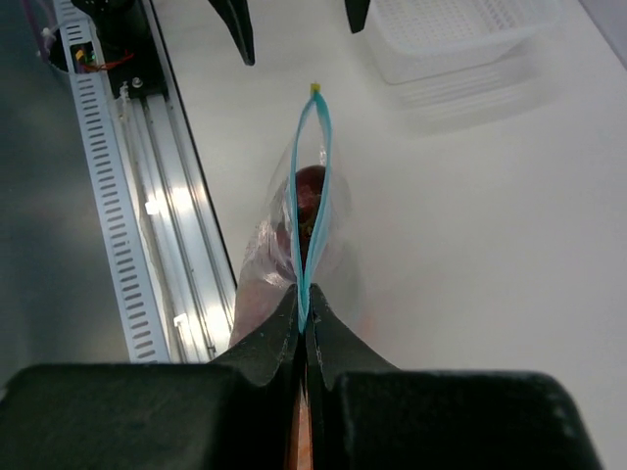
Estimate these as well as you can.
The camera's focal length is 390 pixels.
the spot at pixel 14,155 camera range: 46.8cm
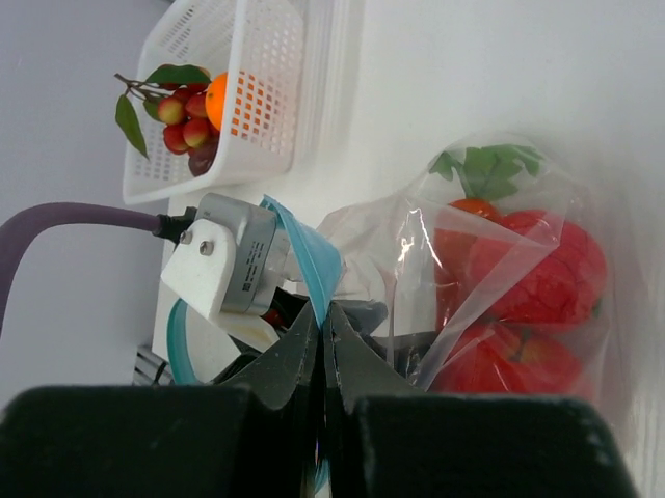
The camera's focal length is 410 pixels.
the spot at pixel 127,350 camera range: 79.6cm
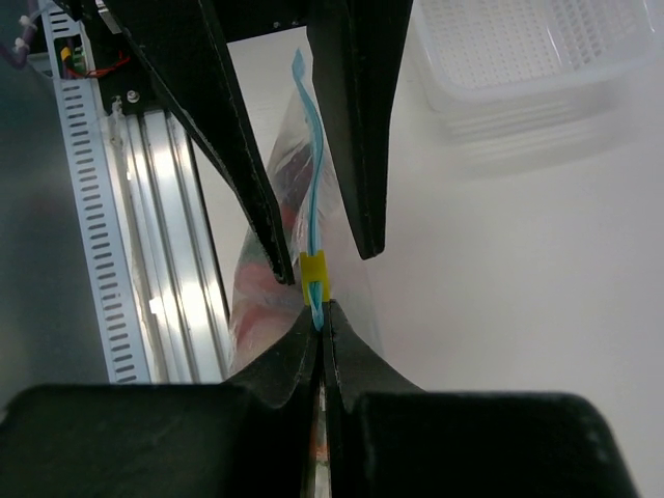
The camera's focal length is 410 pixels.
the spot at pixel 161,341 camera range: 42.3cm
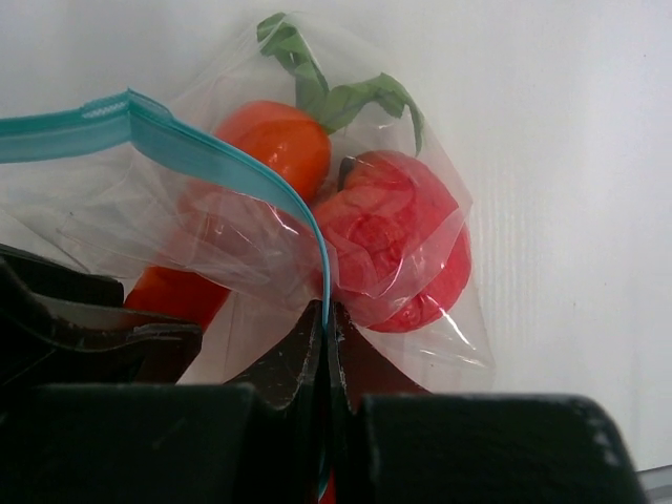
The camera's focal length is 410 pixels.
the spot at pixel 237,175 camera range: 13.8cm
